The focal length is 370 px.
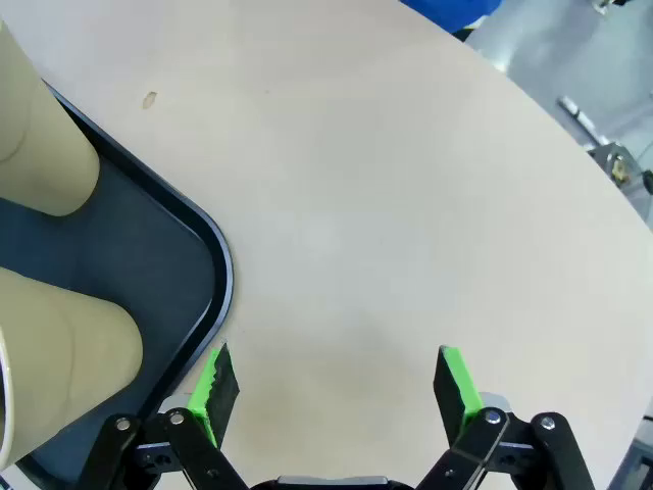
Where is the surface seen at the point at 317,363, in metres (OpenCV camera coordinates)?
(-0.007, 0.073, 0.244)

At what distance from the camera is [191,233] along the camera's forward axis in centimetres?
24.4

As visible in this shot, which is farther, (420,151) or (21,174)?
(420,151)

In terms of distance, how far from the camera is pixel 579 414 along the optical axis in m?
0.266

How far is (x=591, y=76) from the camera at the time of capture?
1.603 metres

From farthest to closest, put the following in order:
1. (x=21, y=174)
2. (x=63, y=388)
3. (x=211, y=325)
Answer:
(x=211, y=325) → (x=21, y=174) → (x=63, y=388)

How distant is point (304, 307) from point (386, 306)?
57 mm

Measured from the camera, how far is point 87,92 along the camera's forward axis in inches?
9.89

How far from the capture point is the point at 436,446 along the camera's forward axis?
0.246 metres

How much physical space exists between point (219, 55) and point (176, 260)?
0.175m

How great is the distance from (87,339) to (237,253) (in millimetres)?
122

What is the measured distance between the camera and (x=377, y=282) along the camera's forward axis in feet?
0.850

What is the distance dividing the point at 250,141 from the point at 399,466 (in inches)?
10.44

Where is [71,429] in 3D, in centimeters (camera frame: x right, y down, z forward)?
(-19.3, 13.0, 20.8)

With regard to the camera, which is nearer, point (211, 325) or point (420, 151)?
point (211, 325)

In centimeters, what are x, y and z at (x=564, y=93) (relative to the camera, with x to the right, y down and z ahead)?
(124.0, -85.2, 153.4)

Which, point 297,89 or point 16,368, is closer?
point 16,368

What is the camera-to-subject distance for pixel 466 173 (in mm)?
283

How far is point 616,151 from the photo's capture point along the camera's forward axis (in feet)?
2.872

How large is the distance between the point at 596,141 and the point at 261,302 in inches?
80.15

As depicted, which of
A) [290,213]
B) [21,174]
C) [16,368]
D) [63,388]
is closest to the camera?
[16,368]

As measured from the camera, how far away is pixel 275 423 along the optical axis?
0.234m

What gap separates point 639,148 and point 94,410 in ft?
8.366
